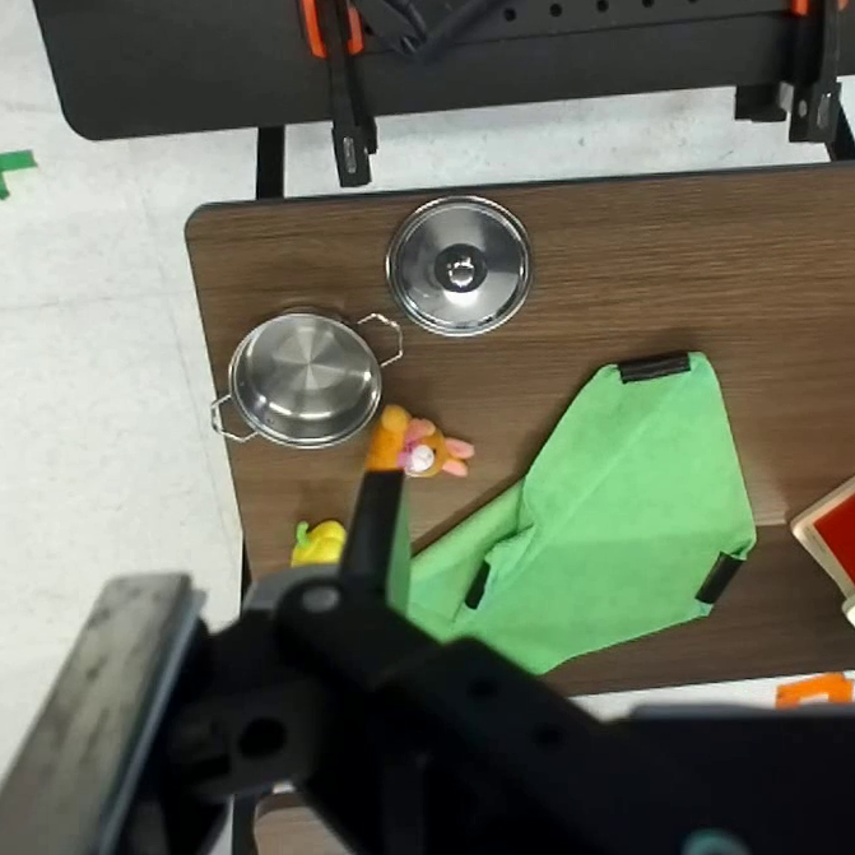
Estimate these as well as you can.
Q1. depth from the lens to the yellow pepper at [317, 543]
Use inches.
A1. Somewhere near 28.6in.

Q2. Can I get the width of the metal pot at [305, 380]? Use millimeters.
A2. Maybe 107mm.

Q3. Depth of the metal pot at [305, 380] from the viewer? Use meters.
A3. I'd say 0.678m.

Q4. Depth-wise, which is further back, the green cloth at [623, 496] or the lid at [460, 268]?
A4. It would be the green cloth.

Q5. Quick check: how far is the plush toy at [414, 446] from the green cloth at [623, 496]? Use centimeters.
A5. Just about 17.8cm.

